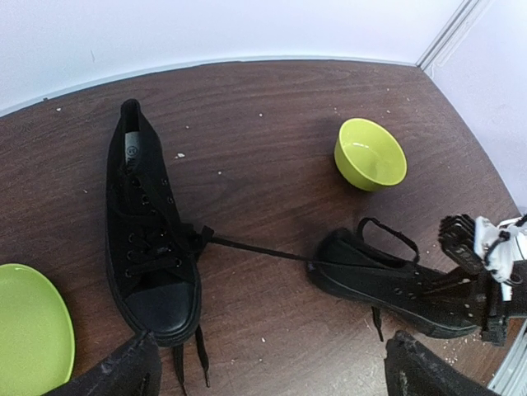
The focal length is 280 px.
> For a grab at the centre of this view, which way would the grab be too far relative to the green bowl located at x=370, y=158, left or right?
left
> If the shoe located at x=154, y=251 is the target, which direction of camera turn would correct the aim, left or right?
left
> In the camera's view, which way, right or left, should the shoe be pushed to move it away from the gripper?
left
